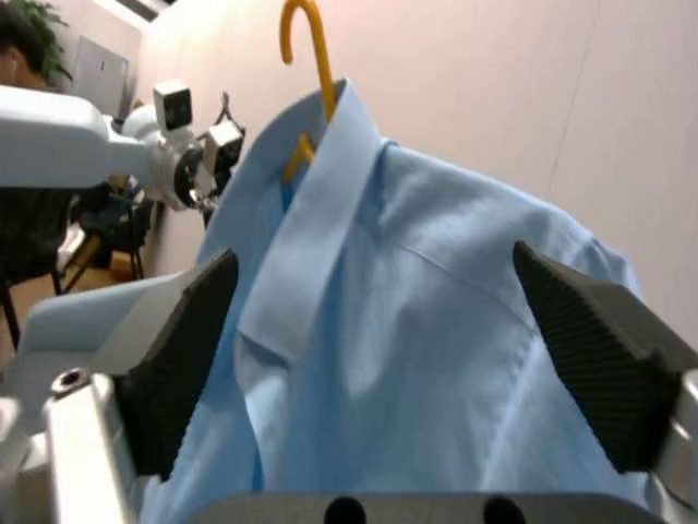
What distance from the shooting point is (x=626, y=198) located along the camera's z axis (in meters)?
0.59

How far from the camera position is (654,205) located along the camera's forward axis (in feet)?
1.86

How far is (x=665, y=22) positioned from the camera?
580 mm

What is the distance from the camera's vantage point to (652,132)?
58.1 cm

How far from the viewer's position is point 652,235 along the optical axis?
0.56m

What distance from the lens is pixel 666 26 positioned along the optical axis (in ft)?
1.90
